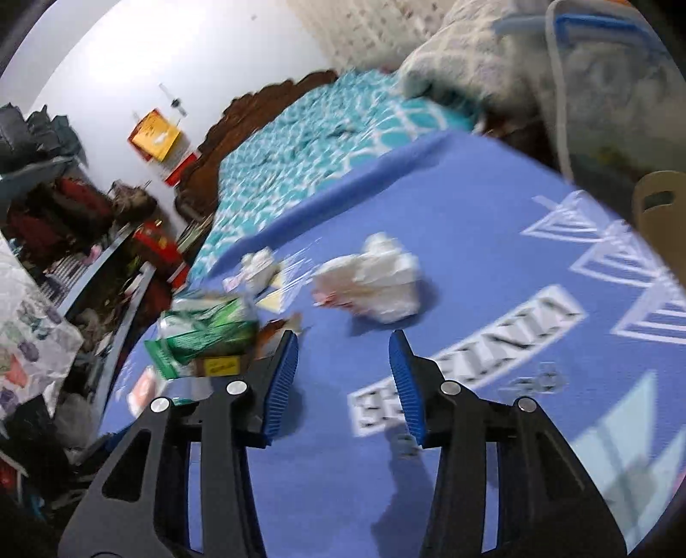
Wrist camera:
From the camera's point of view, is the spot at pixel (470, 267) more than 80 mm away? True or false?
True
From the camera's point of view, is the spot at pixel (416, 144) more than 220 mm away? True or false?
True
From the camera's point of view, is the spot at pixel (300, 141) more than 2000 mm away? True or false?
False
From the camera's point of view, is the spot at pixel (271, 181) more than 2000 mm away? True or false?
False
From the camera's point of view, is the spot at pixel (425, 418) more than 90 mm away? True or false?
False
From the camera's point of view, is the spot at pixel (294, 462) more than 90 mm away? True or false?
True
